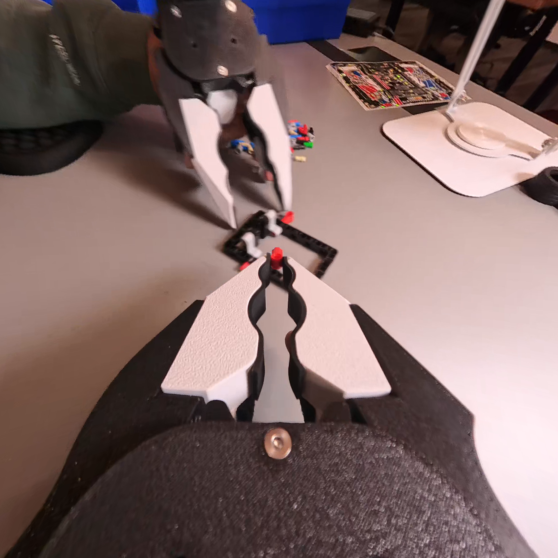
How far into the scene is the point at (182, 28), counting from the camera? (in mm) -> about 165 millimetres
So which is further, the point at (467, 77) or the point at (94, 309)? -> the point at (467, 77)
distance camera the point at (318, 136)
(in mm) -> about 317 millimetres
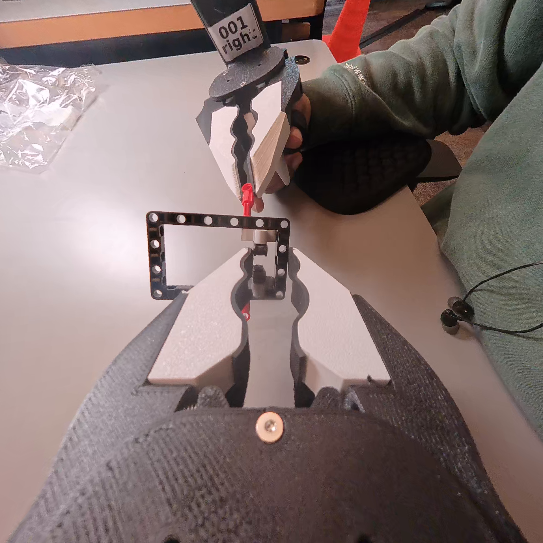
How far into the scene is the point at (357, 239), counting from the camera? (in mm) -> about 259 millimetres
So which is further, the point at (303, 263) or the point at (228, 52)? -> the point at (228, 52)
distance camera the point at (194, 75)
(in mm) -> about 421 millimetres
